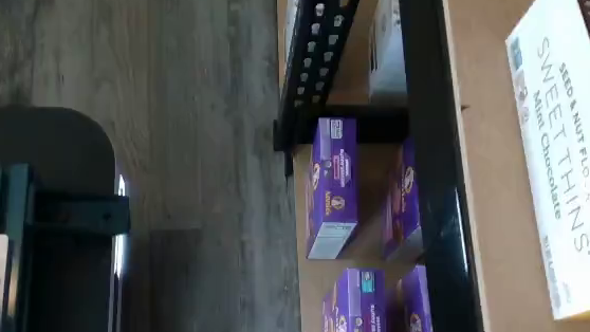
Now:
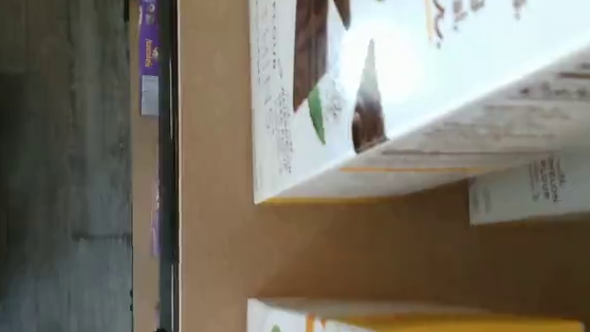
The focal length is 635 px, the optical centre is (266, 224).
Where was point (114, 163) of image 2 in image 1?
[280, 305]
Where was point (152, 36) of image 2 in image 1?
[332, 188]
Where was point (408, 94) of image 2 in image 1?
out of view
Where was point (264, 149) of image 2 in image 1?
[572, 270]
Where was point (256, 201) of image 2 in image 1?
[558, 317]
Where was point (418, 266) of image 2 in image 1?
out of view
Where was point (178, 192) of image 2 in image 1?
[479, 313]
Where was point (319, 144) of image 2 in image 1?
out of view
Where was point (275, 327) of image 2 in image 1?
out of view
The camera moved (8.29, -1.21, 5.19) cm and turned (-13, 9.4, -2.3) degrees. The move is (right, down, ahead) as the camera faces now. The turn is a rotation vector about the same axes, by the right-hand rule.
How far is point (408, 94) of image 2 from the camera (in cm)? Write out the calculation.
Match in image 1: out of view, so can't triangulate
Depth ≈ 11.6 cm
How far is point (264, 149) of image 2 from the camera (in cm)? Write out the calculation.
Match in image 1: (572, 270)
Lens distortion: small
Corrected for the turn = (572, 270) rotated by (13, -9.4, 2.3) degrees = (454, 136)
Disparity in x = 454 - 264 = 190 px
Pixels from centre = 454 - 266 = 188 px
Depth = (focal length · move right - pixels from centre · move ahead) / disparity = (635 · 8.29 - 188 · 5.19) / 190 = (5264.15 - 975.72) / 190 = 4288.43 / 190 = 22.6 cm
